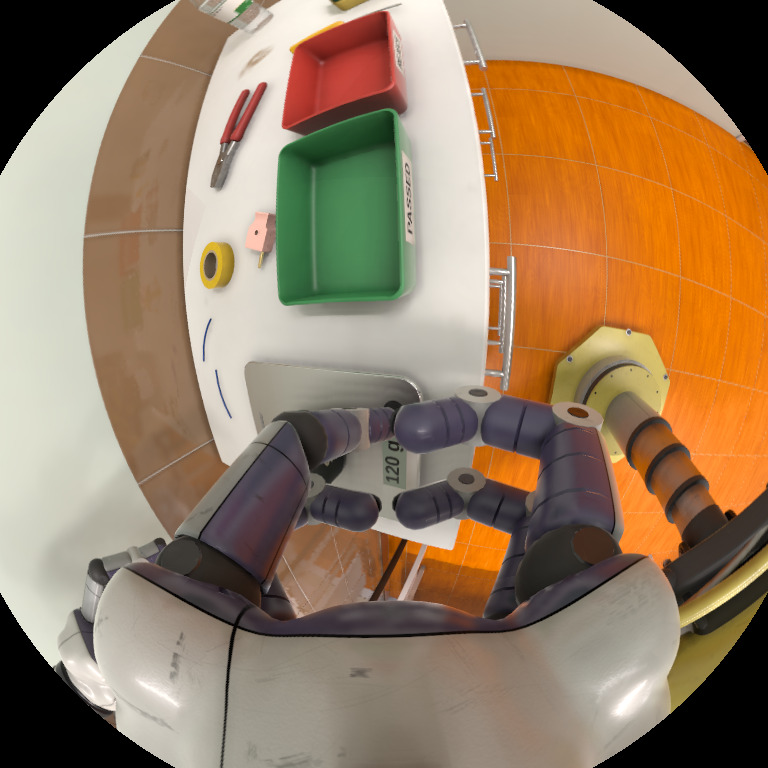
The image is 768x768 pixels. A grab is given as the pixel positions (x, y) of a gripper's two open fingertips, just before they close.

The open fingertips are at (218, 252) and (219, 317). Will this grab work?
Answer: No

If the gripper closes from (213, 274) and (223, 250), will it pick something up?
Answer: No

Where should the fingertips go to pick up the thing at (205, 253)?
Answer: [[219, 295], [222, 235]]

